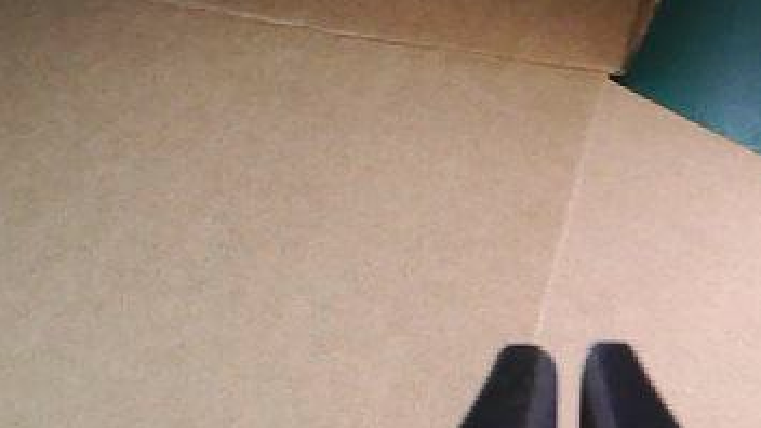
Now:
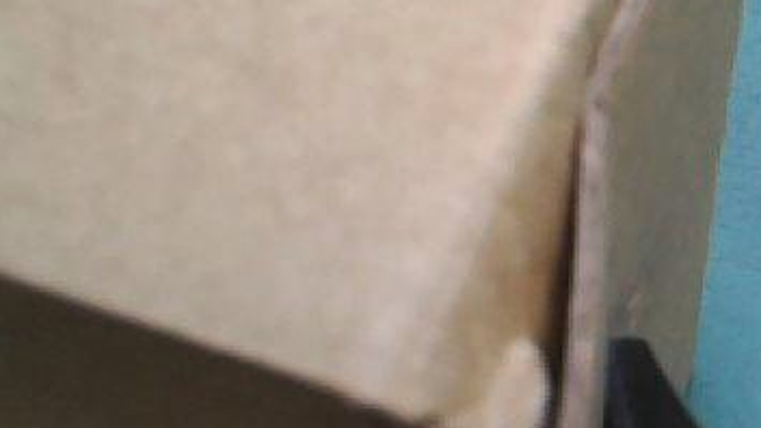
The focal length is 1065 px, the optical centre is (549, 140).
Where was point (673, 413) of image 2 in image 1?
on the gripper
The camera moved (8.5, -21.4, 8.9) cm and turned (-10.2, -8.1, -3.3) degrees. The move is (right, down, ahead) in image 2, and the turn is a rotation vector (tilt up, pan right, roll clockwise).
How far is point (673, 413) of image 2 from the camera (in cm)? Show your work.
In image 1: it moves with the camera, so can't triangulate
Estimated depth ≈ 10.0 cm
